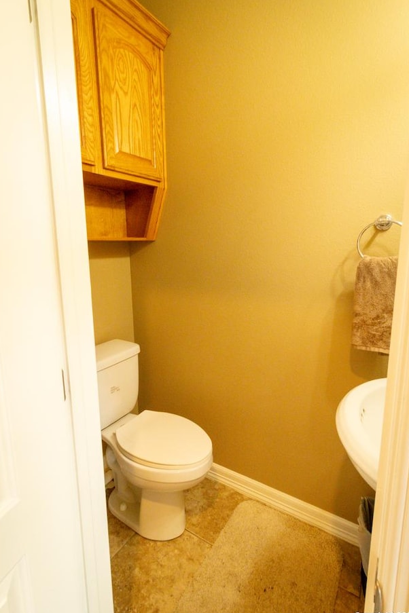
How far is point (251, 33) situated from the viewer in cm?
130

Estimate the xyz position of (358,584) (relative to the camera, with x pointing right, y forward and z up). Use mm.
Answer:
(628, 1257, -1137)

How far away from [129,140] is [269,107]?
0.64m

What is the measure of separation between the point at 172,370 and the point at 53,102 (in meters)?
1.50

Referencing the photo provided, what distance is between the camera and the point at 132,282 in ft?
6.31

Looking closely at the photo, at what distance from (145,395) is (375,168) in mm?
1754

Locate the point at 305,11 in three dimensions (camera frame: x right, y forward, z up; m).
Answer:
(0.39, 1.18, 1.15)

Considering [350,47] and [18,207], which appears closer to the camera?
[18,207]

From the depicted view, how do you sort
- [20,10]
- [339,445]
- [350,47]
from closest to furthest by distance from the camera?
1. [20,10]
2. [350,47]
3. [339,445]

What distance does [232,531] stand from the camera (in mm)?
1499

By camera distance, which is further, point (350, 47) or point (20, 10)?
point (350, 47)

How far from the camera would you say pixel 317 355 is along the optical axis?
1395 millimetres

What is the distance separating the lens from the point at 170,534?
4.78 ft

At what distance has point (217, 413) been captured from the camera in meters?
1.75

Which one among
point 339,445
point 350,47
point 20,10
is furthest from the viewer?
point 339,445

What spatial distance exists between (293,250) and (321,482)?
44.0 inches

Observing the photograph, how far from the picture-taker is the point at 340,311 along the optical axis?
1.31m

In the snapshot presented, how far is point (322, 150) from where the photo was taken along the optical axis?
1.24 metres

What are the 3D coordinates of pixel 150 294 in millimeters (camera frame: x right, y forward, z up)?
(-331, 1854, 75)

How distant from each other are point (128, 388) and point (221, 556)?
881mm

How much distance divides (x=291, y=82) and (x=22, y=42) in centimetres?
109

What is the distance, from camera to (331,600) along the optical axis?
1.20 meters

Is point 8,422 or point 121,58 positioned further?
point 121,58
